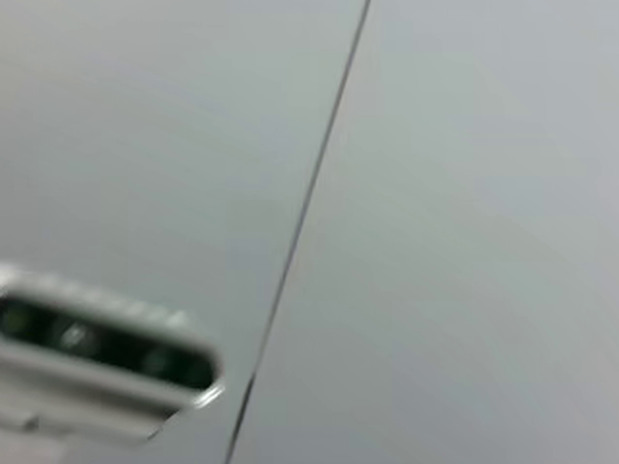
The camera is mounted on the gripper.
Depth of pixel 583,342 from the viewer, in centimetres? Roughly 84.1 cm.
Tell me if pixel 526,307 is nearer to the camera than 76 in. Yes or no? Yes.
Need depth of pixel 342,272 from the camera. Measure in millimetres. Roughly 807 mm.
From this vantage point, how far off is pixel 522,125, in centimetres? Roughly 81.0 cm.
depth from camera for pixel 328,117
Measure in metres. Roughly 0.788 m.
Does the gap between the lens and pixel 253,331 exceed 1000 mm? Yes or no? No.
